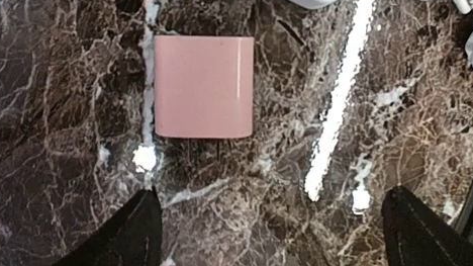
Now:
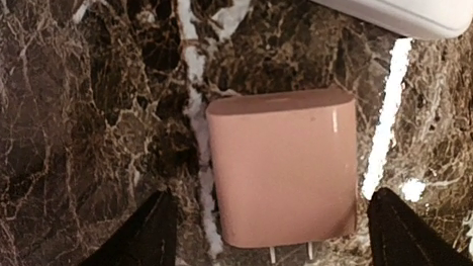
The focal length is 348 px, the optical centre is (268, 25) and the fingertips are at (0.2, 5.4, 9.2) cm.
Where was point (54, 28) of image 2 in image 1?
out of view
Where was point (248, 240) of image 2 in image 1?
[171, 131]
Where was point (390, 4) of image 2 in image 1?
out of view
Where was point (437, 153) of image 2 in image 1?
[325, 100]
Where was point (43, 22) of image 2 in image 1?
out of view
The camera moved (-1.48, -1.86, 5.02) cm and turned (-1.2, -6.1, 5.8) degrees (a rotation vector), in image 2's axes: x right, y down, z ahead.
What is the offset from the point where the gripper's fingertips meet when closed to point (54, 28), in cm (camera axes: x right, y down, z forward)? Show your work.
Same point in image 1: out of view, so can't triangulate
Estimated depth: about 11.2 cm
Right of the camera: about -8.0 cm
Down from the camera: about 0.1 cm
From the fingertips = (right, down, depth) - fingertips = (-8.0, 0.1, 11.2) - (0.2, 5.4, 9.2) = (-8.2, -5.3, 2.0) cm
Between the fingers? no
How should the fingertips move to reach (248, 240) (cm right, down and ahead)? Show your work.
Same point in image 1: (171, 131)
Lens distortion: too large to triangulate
Estimated depth: about 8.5 cm
Right of the camera: about -0.6 cm
Down from the camera: about 6.0 cm
From the fingertips = (right, down, depth) - fingertips = (-0.6, 6.0, 8.5) - (0.2, 5.4, 9.2) = (-0.8, 0.6, -0.7) cm
Between the fingers? yes
